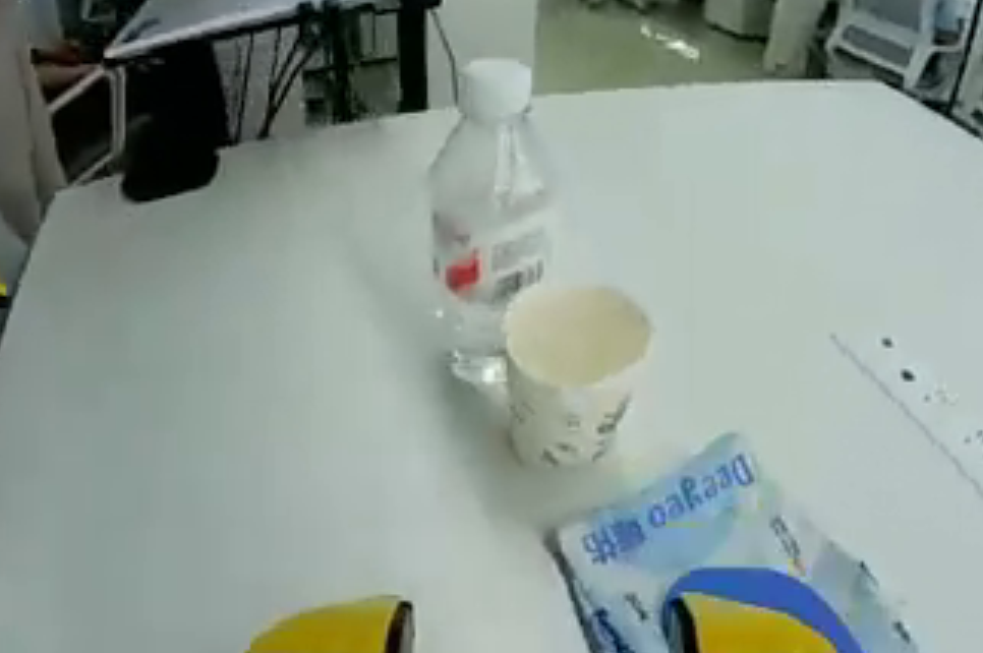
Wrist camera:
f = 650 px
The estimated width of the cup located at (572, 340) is 55 millimeters.
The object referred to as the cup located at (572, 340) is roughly 82 millimeters long.
